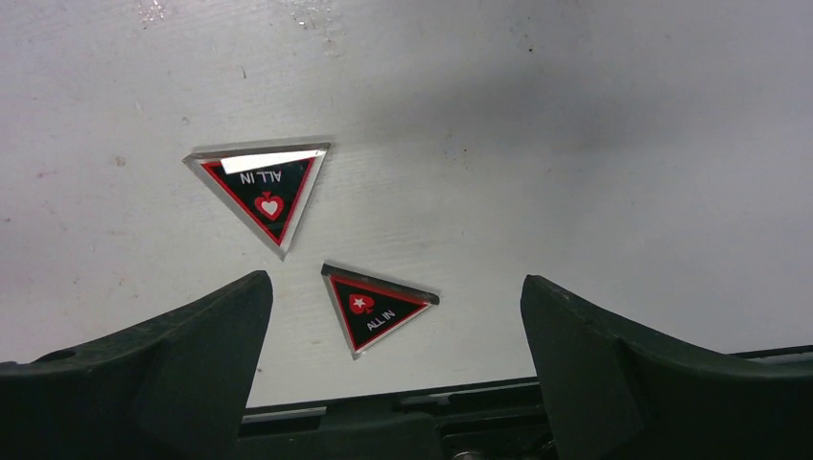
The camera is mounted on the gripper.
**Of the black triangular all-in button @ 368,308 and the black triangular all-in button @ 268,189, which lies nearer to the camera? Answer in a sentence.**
Out of the black triangular all-in button @ 368,308 and the black triangular all-in button @ 268,189, closest to the camera is the black triangular all-in button @ 268,189.

